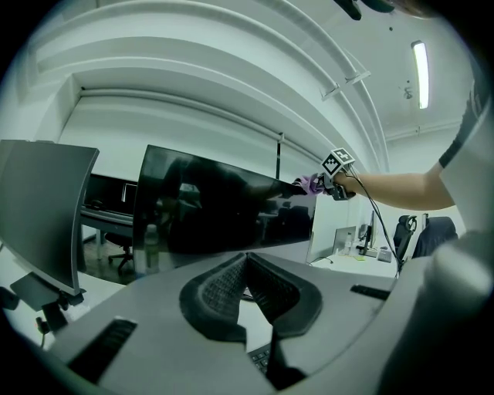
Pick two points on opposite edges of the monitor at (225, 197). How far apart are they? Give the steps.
Physical size ≈ 22.8 cm
Edges: (217, 252), (231, 166)
Apparent size = √((231 − 217)² + (252 − 166)²) = 87 px
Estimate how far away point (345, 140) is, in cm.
111.1
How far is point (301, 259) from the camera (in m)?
0.46
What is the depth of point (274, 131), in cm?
96.1
